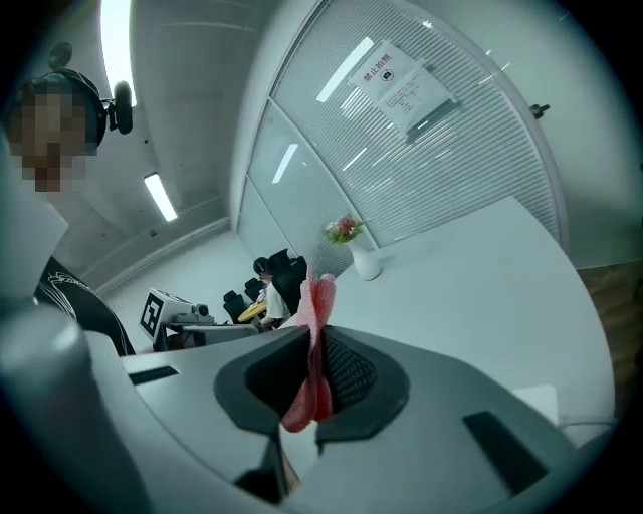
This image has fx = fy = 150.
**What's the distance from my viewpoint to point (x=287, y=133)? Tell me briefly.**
About 1.17 metres from the camera.

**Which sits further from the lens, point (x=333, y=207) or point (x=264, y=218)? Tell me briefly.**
Probably point (x=264, y=218).

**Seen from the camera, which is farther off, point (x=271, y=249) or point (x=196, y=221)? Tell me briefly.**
Point (x=196, y=221), I'd say.

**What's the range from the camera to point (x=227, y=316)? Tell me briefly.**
Roughly 3.47 metres.

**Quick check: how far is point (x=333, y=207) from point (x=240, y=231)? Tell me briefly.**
Just about 3.23 metres.

